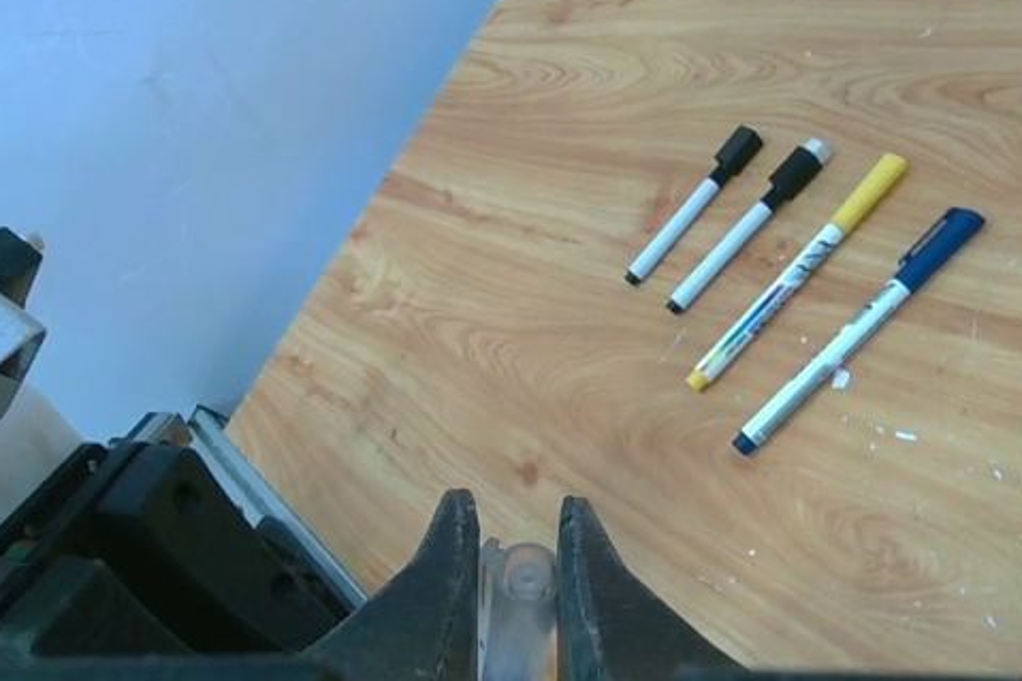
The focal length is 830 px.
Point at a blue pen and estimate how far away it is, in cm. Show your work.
Position in the image: (948, 235)
Edges: (736, 448), (971, 212)
Size in the image = √((971 − 736)² + (448 − 212)²) = 333 px
True size ≈ 13.9 cm
Depth = focal length × true size ÷ size in the image = 830 × 13.9 ÷ 333 = 34.6 cm
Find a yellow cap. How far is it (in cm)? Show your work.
Position in the image: (890, 167)
Edges: (839, 225), (900, 156)
Size in the image = √((900 − 839)² + (225 − 156)²) = 92 px
True size ≈ 4.1 cm
Depth = focal length × true size ÷ size in the image = 830 × 4.1 ÷ 92 = 37.0 cm
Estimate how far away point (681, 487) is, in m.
0.391
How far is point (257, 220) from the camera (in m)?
0.727
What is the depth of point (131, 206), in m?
0.664
